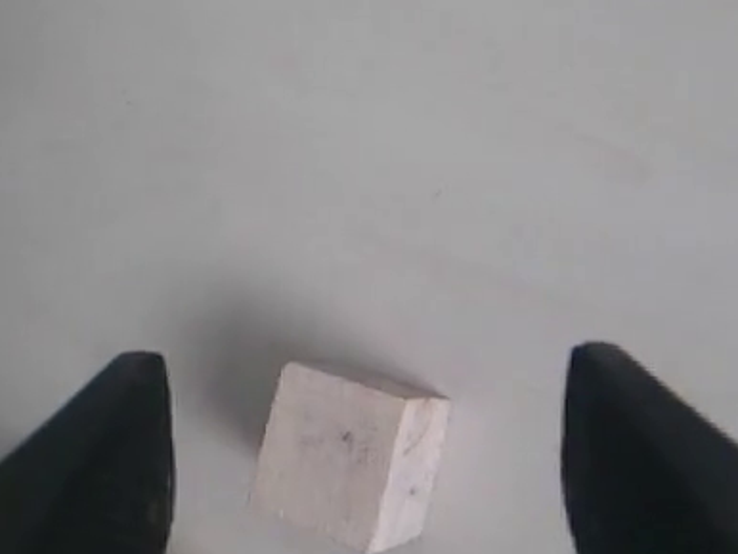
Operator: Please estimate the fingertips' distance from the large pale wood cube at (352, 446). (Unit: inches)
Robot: 5.5 in, roughly.
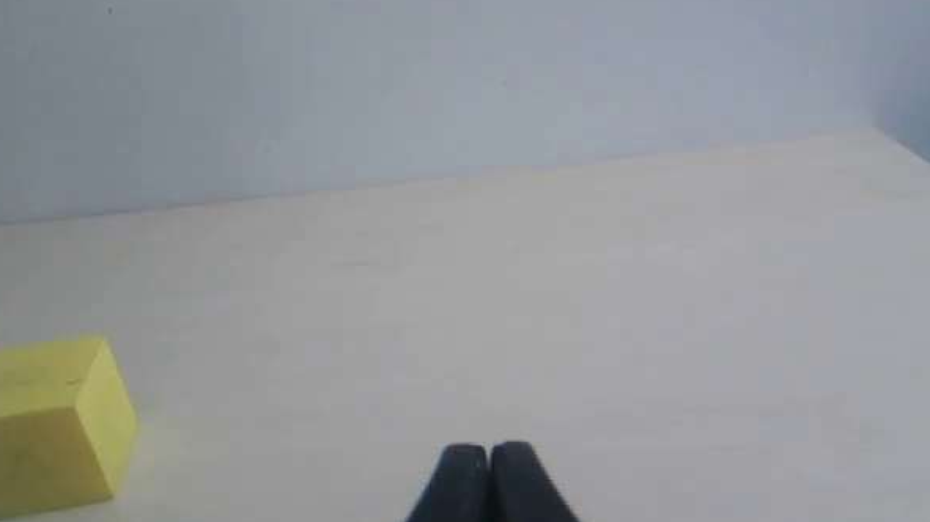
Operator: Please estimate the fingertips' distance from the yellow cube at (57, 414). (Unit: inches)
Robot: 12.2 in, roughly.
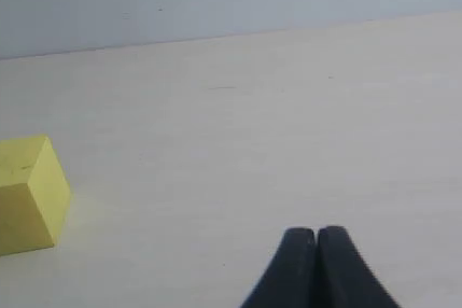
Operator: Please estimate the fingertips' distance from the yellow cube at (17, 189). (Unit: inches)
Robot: 12.1 in, roughly.
